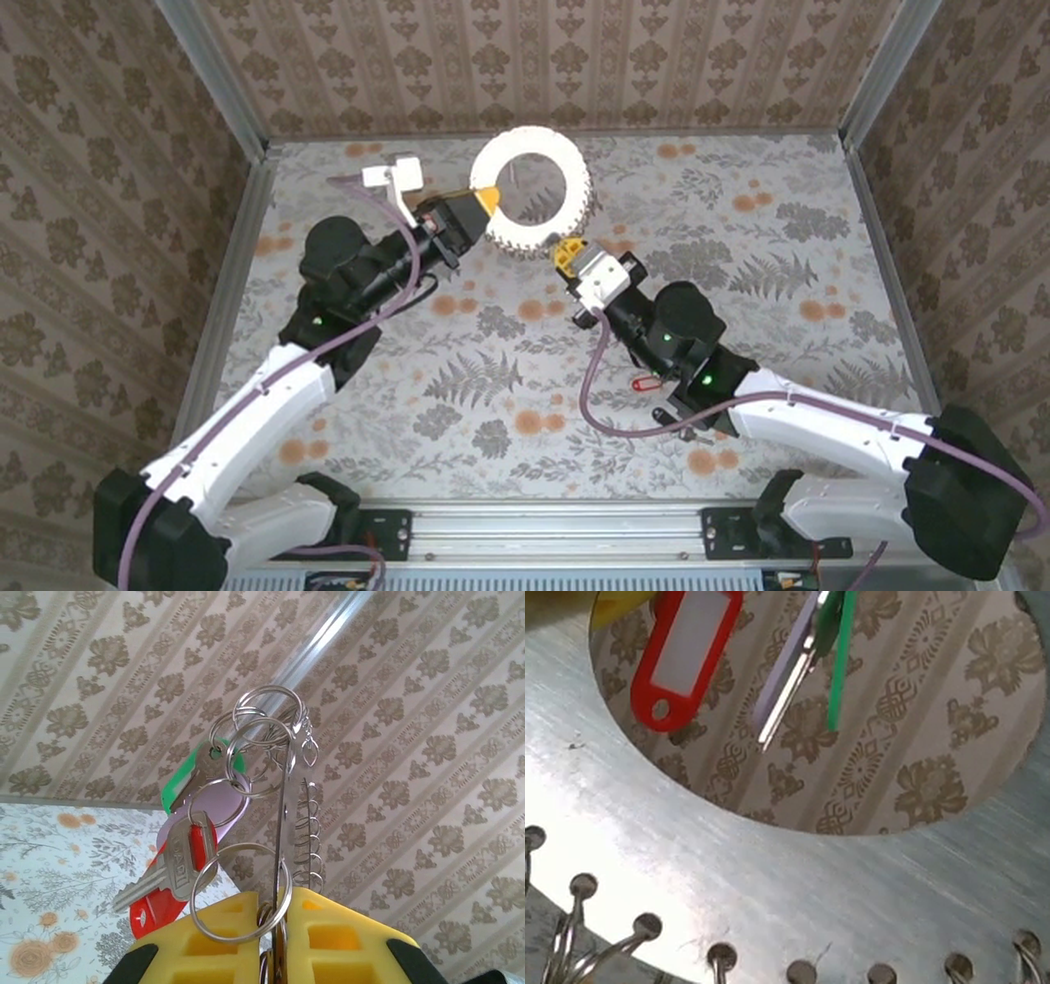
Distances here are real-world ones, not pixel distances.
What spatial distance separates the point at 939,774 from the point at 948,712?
0.189ft

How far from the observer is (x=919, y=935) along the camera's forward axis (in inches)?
3.56

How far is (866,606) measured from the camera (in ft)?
2.056

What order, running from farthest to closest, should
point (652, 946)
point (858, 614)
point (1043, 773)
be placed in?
point (858, 614), point (1043, 773), point (652, 946)

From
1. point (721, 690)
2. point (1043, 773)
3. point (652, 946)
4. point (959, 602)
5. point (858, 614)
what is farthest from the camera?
point (721, 690)

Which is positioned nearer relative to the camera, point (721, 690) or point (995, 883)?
point (995, 883)

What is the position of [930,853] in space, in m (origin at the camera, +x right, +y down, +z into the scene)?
(0.022, 0.010, 0.097)

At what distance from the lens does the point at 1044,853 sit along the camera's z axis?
0.101 metres

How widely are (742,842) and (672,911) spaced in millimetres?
15

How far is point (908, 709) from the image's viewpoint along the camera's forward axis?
60.5cm

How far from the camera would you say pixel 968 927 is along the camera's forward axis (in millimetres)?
93

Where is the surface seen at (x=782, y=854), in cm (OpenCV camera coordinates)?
(-0.1, 1.0, 9.2)

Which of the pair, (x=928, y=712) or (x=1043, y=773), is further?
(x=928, y=712)

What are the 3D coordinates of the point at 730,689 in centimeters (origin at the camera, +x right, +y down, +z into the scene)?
(-6.7, -11.2, 69.8)

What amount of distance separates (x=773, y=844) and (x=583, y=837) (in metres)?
0.029

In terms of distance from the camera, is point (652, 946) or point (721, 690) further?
point (721, 690)

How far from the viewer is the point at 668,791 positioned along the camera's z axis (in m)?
0.095

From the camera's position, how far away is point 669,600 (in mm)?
145

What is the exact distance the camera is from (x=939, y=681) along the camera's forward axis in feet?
1.946

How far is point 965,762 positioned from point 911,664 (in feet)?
0.352

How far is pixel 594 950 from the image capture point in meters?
0.087

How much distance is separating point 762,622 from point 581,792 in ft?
2.021

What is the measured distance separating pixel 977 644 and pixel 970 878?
0.522 meters
